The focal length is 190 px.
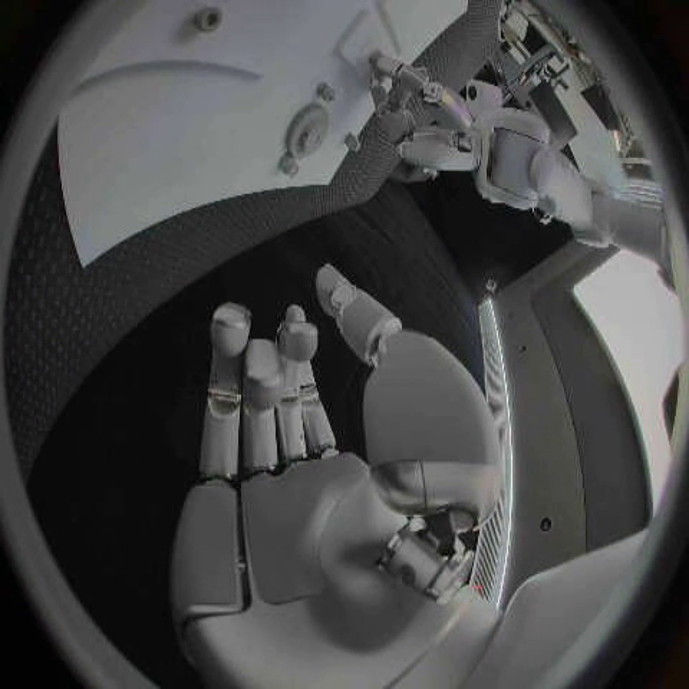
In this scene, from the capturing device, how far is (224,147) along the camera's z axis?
11.9 centimetres

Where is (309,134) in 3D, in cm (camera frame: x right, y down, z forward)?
(-3.3, -18.7, 16.6)

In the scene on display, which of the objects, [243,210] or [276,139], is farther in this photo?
[243,210]

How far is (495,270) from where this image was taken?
2.424 m

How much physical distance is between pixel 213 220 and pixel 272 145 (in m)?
0.095

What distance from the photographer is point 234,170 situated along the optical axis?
149mm

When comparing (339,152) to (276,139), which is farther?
(339,152)

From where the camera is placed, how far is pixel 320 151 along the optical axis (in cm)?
23.6

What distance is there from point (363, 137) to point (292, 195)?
0.174 m

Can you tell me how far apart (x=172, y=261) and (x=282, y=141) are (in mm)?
164

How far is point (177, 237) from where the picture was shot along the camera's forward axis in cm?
14.6

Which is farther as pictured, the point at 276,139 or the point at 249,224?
the point at 249,224

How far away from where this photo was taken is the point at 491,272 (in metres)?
2.460

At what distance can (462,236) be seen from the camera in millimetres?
2364

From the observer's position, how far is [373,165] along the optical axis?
17.49 inches

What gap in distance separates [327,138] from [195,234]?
0.210 metres

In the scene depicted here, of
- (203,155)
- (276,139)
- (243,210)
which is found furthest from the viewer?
(243,210)

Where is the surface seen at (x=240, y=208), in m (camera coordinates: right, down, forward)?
(-0.125, -0.137, 0.205)

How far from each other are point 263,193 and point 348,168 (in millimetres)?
231

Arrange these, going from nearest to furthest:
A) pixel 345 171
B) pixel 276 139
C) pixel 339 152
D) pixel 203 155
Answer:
pixel 203 155
pixel 276 139
pixel 339 152
pixel 345 171

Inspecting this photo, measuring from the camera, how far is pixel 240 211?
20.9 cm

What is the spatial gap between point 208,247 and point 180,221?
0.068 metres

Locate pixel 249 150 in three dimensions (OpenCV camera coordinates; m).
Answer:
(-0.090, -0.155, 0.143)
